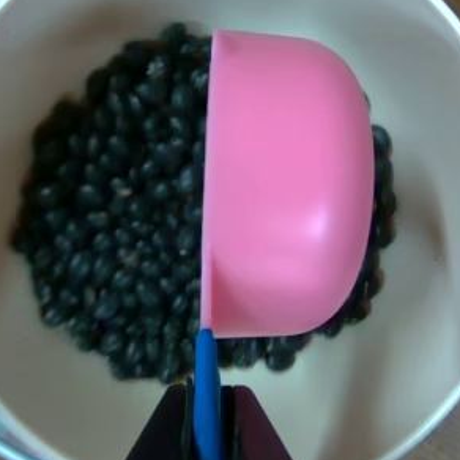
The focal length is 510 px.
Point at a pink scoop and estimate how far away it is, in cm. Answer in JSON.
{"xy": [289, 169], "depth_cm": 10.6}
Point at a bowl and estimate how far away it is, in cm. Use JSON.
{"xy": [372, 386], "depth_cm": 16.5}
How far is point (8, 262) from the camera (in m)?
0.18
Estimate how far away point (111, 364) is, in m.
0.19
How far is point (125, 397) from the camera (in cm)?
18.4
